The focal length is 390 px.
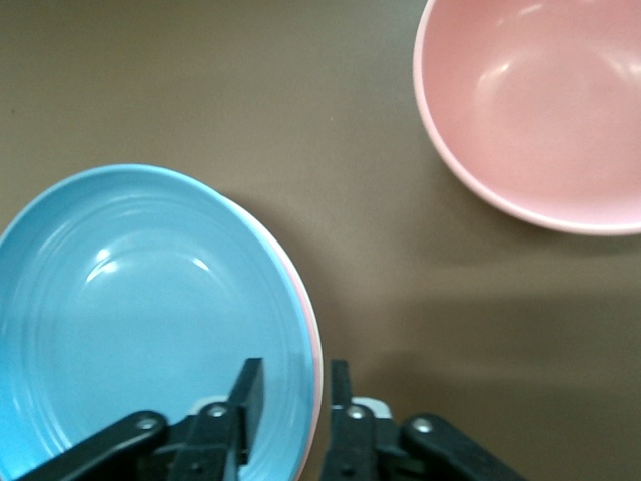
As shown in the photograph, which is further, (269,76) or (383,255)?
(269,76)

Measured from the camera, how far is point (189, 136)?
241mm

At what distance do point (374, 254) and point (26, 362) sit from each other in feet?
0.704

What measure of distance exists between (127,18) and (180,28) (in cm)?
4.2

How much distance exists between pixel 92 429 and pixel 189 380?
0.068m

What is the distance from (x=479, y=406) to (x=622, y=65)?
17.8 centimetres

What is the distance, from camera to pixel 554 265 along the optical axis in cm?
19.2

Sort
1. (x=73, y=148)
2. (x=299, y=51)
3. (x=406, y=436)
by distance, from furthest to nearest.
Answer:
(x=73, y=148)
(x=299, y=51)
(x=406, y=436)

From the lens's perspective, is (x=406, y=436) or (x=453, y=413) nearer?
(x=406, y=436)

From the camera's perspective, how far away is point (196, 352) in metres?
0.217

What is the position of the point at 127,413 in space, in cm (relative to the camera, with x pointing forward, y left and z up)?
(22.4, 11.4, -10.0)

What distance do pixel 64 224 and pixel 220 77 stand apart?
126 millimetres

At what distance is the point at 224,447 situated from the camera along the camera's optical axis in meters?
0.096

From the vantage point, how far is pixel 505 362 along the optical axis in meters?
0.194

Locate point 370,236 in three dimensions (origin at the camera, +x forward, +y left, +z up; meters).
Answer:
(0.211, -0.026, 0.003)

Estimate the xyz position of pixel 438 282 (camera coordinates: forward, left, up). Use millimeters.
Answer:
(202, -60, -21)

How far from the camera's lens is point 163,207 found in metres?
0.213

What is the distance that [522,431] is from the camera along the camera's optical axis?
190mm

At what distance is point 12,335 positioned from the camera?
227 millimetres

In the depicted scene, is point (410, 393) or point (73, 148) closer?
point (410, 393)

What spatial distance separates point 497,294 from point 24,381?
0.893 feet

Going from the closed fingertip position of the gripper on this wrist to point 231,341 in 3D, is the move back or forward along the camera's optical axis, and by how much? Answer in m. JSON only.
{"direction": "forward", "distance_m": 0.046}

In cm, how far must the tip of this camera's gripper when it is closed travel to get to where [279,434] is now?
3.9

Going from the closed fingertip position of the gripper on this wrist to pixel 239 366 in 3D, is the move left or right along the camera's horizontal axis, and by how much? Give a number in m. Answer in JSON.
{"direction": "left", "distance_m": 0.034}

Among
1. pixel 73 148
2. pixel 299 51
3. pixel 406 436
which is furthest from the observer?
pixel 73 148

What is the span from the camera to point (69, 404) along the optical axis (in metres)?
0.227

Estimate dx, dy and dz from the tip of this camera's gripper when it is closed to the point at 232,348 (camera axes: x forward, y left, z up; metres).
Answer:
(0.046, 0.038, 0.002)
